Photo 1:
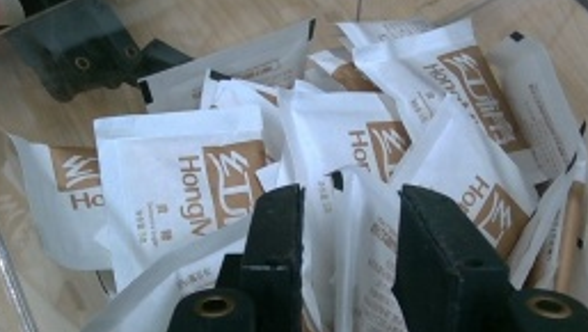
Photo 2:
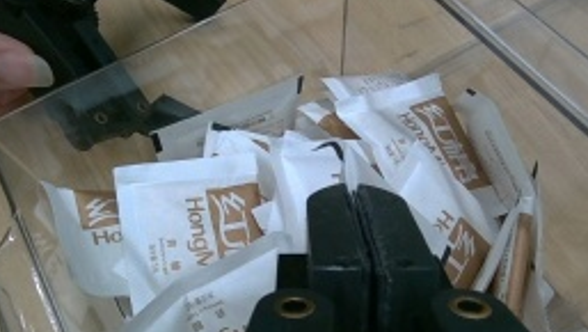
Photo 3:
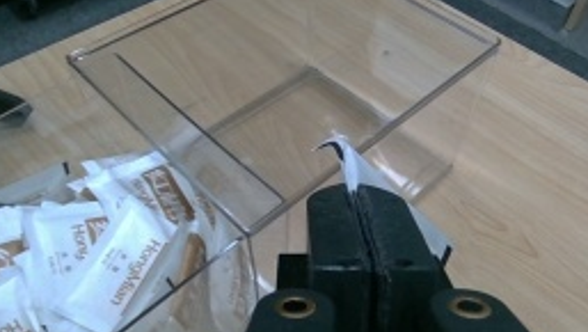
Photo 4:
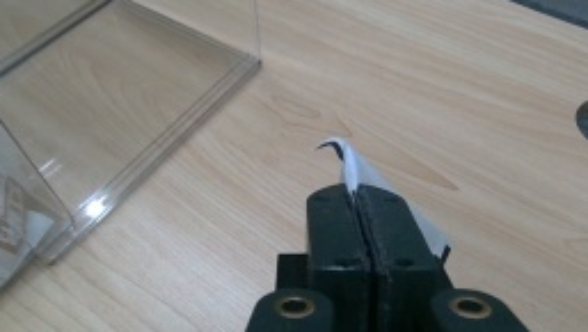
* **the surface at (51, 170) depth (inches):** 10.0
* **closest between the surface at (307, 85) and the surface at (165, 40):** surface at (165, 40)
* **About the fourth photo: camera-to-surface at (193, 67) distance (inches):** 11.7
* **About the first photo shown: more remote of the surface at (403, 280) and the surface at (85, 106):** surface at (85, 106)
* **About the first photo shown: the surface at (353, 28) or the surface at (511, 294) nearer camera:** surface at (511, 294)
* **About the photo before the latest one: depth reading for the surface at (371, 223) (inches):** 3.7
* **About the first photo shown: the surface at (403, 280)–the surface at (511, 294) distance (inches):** 1.5
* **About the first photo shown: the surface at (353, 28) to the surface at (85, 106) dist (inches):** 3.9
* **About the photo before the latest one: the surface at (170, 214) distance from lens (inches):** 10.9
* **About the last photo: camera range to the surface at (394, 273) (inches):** 3.0
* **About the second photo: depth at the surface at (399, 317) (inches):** 3.0
